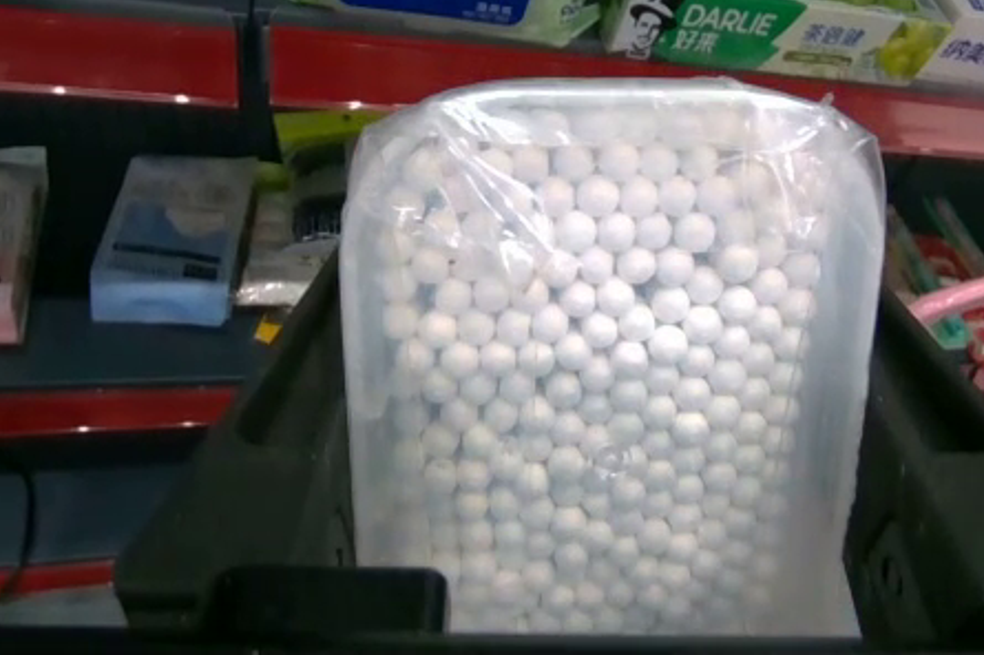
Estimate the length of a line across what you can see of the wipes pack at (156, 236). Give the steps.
True span ≈ 11.9 cm
Edges: (108, 228), (236, 251)
Span in pixels = √((236 - 108)² + (251 - 228)²) = 130 px
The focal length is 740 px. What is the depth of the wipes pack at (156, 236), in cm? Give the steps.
Depth = focal length × true span / span in pixels = 740 × 11.9 / 130 = 67.7 cm
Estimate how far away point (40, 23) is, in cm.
35.0
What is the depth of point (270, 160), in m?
0.830
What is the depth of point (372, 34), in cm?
38.5
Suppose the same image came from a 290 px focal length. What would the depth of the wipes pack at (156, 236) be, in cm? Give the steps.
Depth = focal length × true span / span in pixels = 290 × 11.9 / 130 = 26.5 cm
